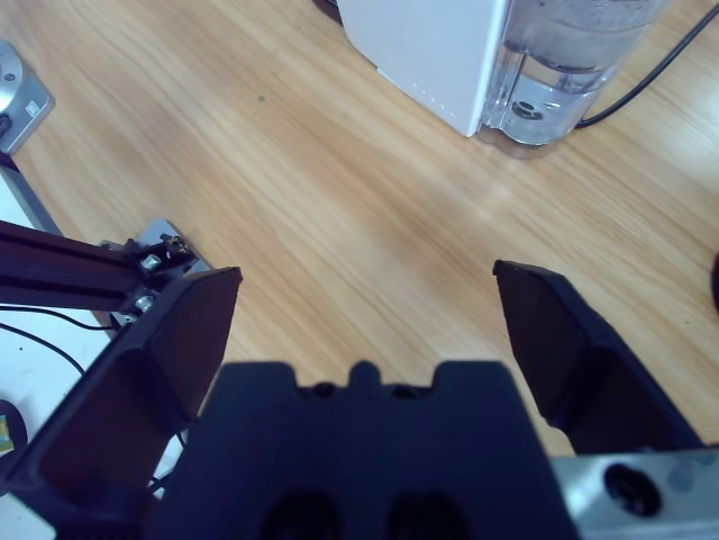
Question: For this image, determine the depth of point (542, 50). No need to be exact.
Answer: 197 millimetres.

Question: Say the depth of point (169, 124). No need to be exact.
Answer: 384 millimetres.

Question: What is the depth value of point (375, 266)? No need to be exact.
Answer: 320 millimetres.

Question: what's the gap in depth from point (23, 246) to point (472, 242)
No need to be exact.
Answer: 92 millimetres.

